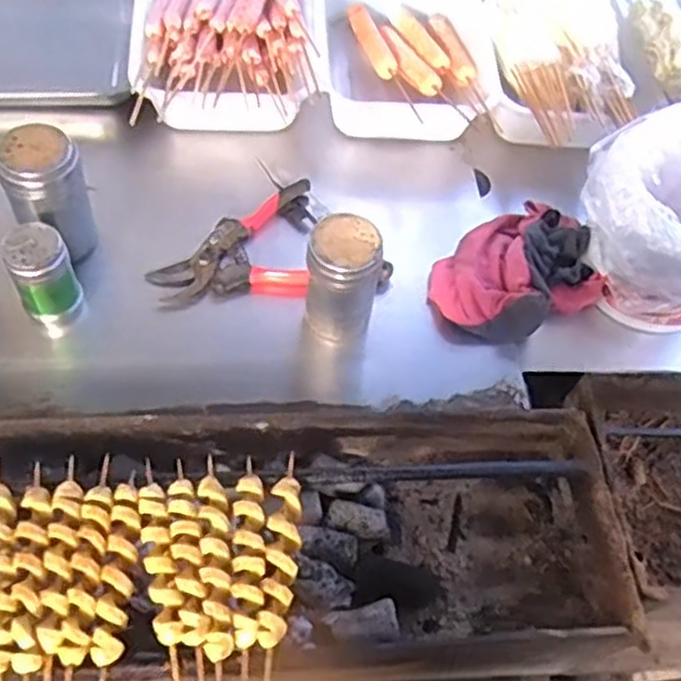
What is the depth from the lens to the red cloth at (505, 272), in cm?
74.9
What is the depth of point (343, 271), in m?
0.650
